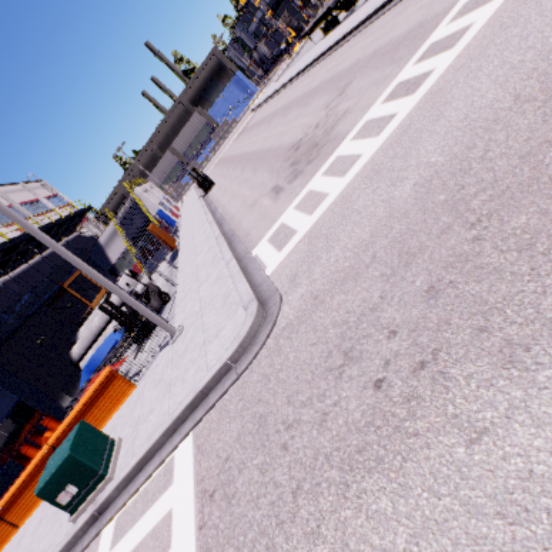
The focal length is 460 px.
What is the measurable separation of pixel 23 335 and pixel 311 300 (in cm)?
2135

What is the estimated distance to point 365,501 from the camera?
151 inches

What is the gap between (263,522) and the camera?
15.1ft

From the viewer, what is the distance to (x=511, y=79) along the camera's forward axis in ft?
24.4

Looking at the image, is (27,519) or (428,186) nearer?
(428,186)

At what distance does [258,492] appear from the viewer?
5.04 m

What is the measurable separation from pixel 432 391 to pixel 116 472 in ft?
23.9

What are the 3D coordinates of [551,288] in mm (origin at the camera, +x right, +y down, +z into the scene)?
(2185, 150, 4064)

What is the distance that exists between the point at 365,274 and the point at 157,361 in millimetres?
7716

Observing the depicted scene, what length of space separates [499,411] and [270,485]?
2.62 metres

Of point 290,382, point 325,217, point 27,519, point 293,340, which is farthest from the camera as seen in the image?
point 27,519

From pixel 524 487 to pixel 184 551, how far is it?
13.9ft

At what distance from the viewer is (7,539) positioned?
1277cm

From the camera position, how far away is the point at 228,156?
4689cm

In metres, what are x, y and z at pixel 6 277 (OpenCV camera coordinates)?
(-17.26, 0.08, 27.42)

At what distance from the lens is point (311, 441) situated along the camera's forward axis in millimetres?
4984

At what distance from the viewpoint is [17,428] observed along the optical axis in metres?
20.4

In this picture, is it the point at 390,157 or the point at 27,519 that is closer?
the point at 390,157

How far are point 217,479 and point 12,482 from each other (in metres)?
21.1

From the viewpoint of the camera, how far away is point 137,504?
7511 mm

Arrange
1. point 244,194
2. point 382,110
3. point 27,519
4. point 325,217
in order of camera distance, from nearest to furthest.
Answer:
point 325,217
point 382,110
point 27,519
point 244,194

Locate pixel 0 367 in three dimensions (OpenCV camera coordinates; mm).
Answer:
(-12771, 4185, 19246)

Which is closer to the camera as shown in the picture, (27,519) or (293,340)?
(293,340)
